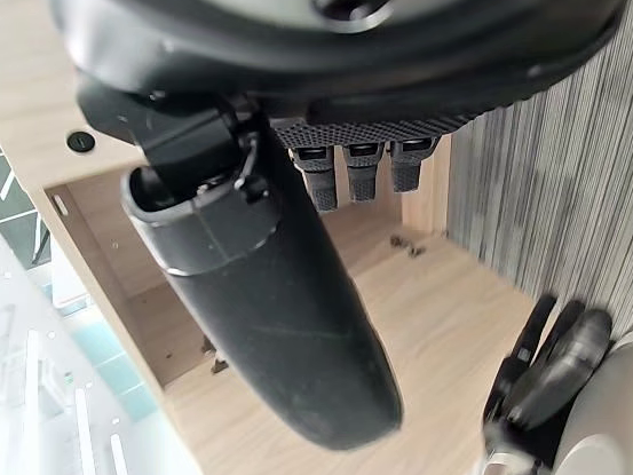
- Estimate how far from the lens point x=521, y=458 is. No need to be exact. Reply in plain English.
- The z-distance from the camera to point x=521, y=458 is 8 inches.
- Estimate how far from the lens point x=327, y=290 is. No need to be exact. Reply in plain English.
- The z-distance from the camera to point x=327, y=290 is 3 inches.
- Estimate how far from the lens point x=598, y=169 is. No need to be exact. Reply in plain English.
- The z-distance from the camera to point x=598, y=169 is 23 inches.
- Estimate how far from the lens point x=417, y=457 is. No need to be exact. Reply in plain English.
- The z-distance from the camera to point x=417, y=457 is 20 inches.
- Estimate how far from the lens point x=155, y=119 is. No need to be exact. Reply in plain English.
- The z-distance from the camera to point x=155, y=119 is 2 inches.
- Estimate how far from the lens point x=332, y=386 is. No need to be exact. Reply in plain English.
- The z-distance from the camera to point x=332, y=386 is 3 inches.
